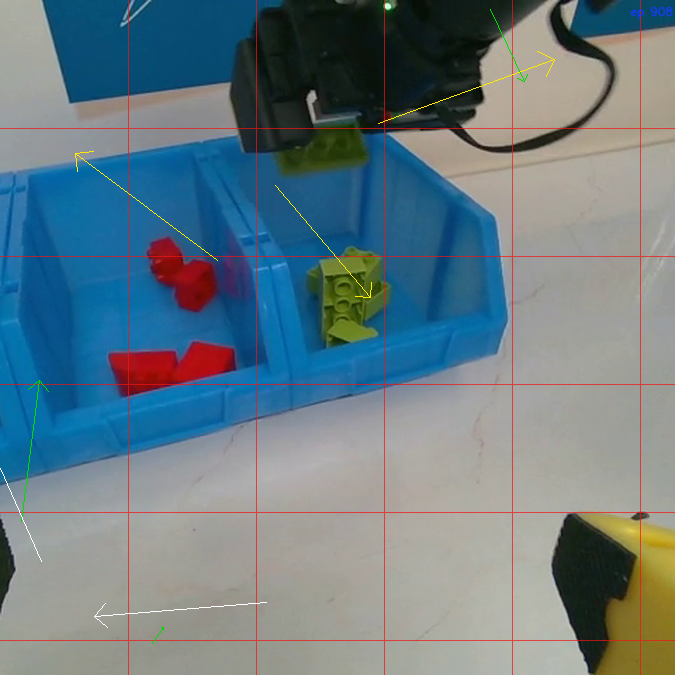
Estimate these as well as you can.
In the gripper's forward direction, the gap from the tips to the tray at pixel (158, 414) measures 0.204 m.
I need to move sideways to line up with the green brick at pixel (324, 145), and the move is 0.027 m to the right.
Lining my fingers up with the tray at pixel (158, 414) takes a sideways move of 0.068 m to the left.
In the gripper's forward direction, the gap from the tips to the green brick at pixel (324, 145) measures 0.249 m.
